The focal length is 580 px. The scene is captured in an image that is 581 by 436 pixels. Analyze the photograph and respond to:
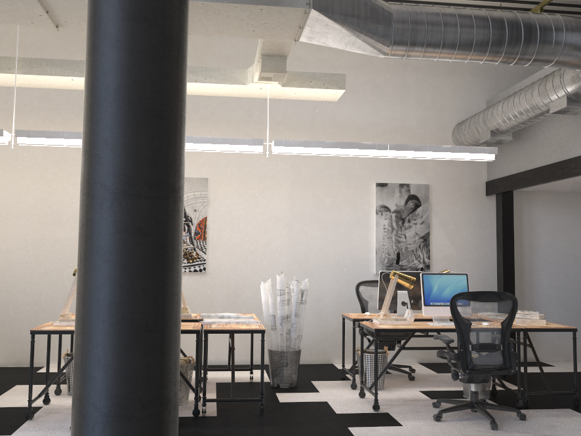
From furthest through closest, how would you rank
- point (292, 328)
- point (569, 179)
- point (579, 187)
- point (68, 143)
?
1. point (579, 187)
2. point (569, 179)
3. point (292, 328)
4. point (68, 143)

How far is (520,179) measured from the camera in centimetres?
696

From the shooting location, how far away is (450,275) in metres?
5.71

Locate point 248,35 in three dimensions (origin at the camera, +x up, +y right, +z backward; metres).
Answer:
(1.38, -0.32, -4.38)

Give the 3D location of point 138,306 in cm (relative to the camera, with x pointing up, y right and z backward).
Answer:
(-42, -73, -277)

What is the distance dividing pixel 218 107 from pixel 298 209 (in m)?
1.67

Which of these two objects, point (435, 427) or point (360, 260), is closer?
point (435, 427)

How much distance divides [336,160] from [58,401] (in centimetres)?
431

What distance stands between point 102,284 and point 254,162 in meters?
4.82

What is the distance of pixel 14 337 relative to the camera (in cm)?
693

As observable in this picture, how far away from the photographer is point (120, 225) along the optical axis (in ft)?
9.11

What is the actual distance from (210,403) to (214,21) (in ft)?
10.9

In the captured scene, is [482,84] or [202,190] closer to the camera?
[202,190]

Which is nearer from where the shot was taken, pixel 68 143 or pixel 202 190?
pixel 68 143

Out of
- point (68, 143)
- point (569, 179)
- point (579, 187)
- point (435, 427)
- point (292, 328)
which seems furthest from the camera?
point (579, 187)

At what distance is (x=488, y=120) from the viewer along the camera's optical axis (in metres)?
6.79

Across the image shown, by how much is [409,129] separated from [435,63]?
3.23ft

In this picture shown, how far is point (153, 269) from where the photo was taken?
2.82 meters

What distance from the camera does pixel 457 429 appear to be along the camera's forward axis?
182 inches

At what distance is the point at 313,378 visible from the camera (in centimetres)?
647

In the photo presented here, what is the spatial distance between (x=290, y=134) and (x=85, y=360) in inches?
204

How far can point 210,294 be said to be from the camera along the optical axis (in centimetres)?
727

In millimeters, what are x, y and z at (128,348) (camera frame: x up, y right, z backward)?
(-617, -764, -2746)
